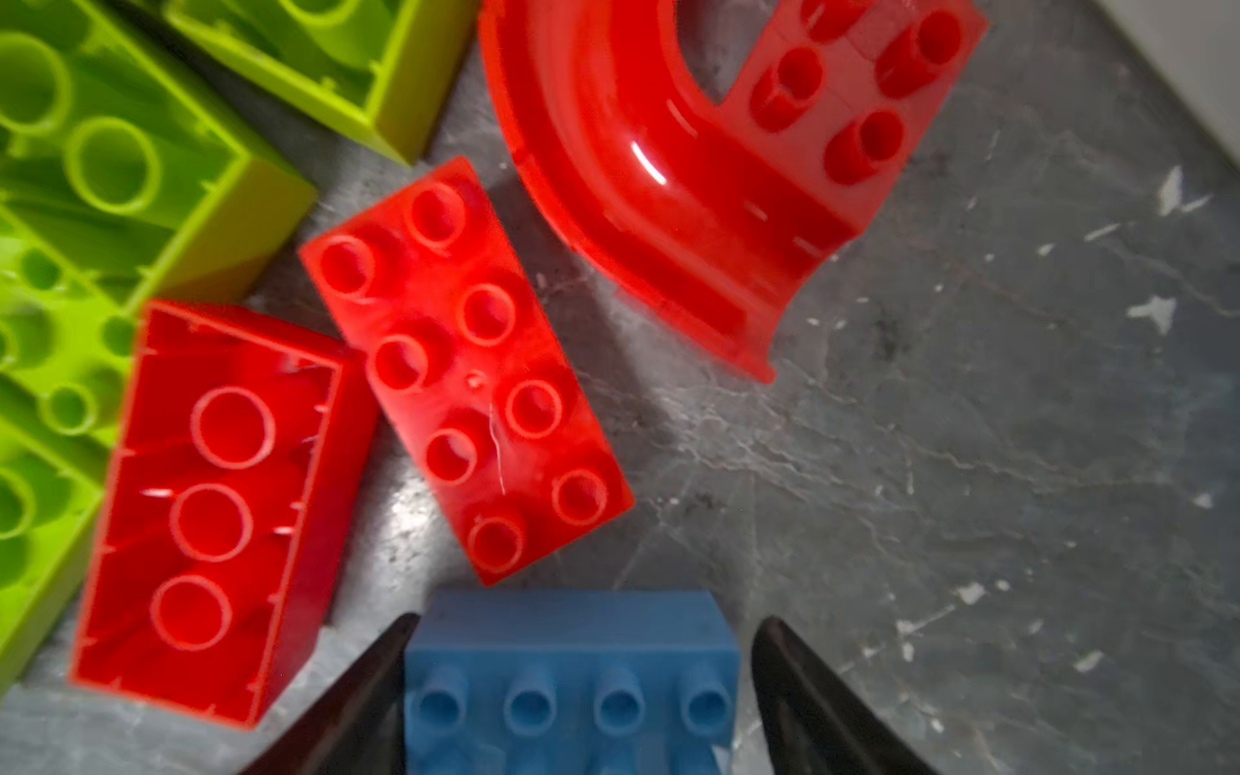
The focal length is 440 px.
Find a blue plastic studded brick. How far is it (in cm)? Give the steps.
Position in the image: (578, 679)
Opposite edges: (407, 682), (737, 682)
Size in the image = 737 - 407 = 330 px
Actual size ≈ 5.9 cm
Distance from the camera = focal length × actual size / size in the image = 440 × 5.9 / 330 = 7.9 cm
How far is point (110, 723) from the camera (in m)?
0.101
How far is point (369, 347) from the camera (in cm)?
7.5
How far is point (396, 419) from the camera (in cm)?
7.6
